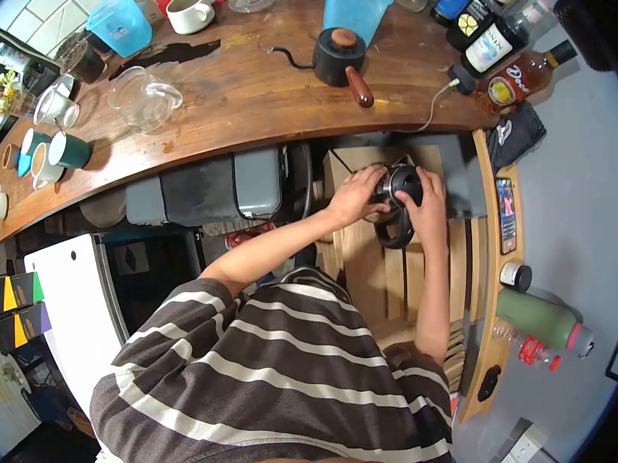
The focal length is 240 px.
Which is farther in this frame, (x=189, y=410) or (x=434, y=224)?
(x=434, y=224)

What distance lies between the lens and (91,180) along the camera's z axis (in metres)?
0.311

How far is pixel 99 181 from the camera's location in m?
0.315

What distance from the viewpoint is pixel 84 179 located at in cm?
30.9

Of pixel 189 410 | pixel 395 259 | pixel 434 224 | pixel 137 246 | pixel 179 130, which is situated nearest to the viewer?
pixel 189 410

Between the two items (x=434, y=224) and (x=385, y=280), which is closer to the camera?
(x=434, y=224)

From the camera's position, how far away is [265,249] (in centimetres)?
38.4

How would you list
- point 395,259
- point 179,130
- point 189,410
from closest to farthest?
point 189,410 < point 179,130 < point 395,259

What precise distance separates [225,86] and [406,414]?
1.761 ft

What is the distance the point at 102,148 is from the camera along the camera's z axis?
1.016 feet

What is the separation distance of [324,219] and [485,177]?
0.367 meters

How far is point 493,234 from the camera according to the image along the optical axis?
1.304 feet

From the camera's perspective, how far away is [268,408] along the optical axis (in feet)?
0.558

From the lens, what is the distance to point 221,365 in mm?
199

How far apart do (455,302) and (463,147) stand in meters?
0.454

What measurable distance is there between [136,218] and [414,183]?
75.9 centimetres

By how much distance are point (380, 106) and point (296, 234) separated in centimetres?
26.5

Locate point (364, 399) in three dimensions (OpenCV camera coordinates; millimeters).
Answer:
(67, 184, 210)

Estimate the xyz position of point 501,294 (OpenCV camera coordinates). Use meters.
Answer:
(0.444, 0.140, 0.395)

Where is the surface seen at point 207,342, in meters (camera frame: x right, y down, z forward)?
(-0.115, 0.130, 0.236)

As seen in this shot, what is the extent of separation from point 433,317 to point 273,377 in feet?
1.005

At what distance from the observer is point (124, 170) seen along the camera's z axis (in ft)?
1.047

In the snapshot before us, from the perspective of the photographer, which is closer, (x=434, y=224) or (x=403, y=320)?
(x=434, y=224)
